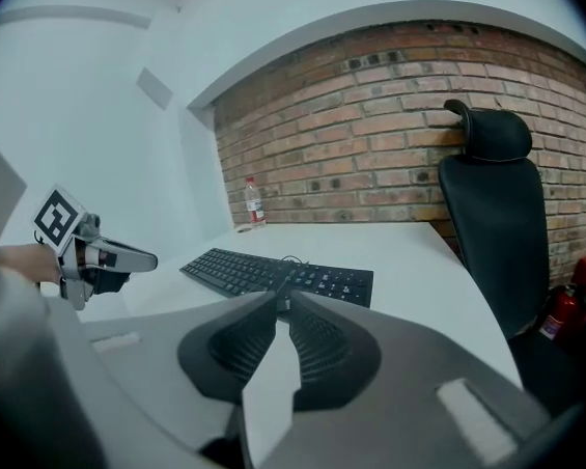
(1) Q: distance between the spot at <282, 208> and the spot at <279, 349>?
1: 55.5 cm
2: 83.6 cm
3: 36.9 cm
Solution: 1: 55.5 cm
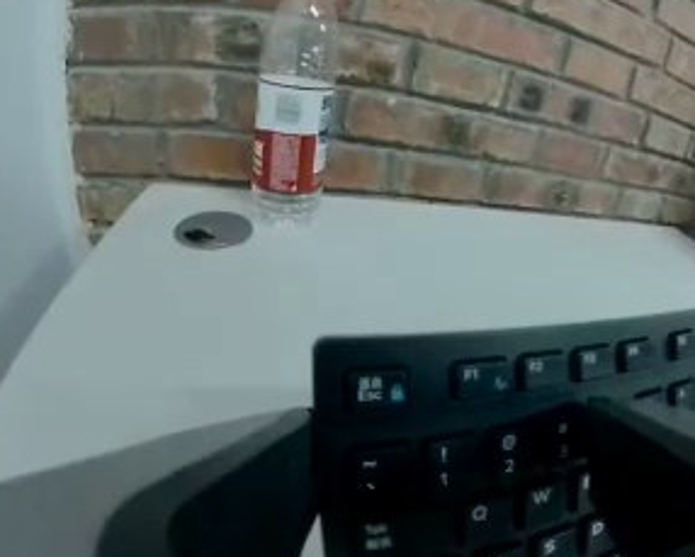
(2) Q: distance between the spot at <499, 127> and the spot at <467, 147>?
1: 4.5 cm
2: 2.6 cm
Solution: 1: 4.5 cm
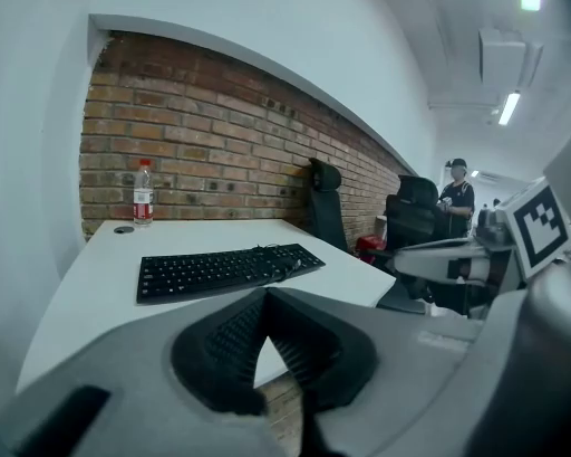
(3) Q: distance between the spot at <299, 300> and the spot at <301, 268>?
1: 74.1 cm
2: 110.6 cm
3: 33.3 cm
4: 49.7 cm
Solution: 3: 33.3 cm
